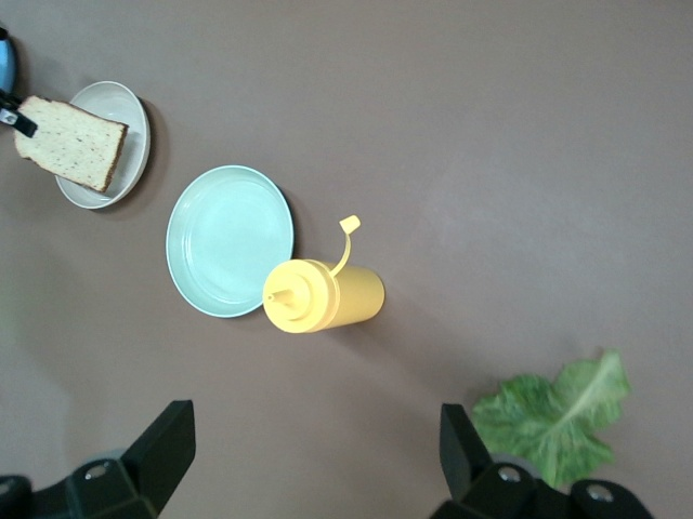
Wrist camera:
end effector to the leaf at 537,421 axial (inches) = 9.0
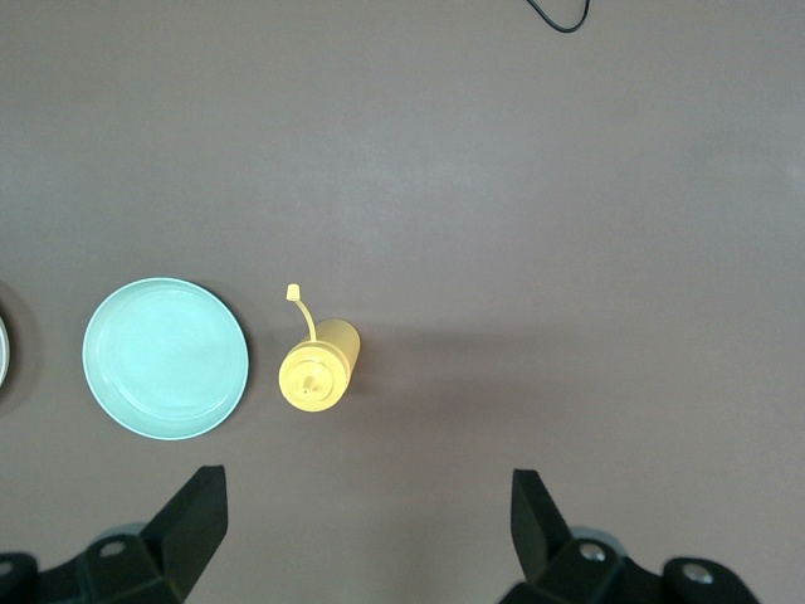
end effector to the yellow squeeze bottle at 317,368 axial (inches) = 10.5
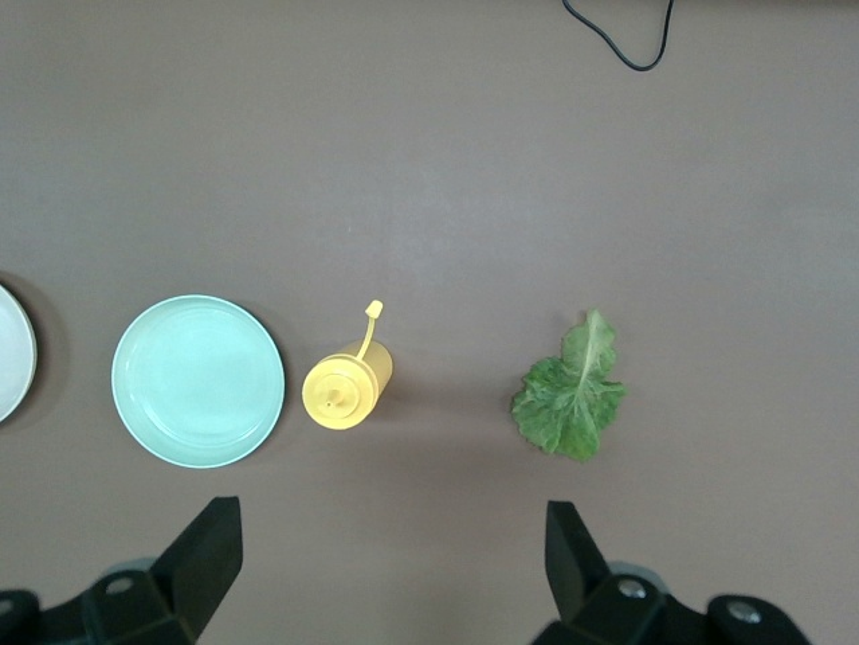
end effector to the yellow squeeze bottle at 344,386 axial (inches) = 10.5
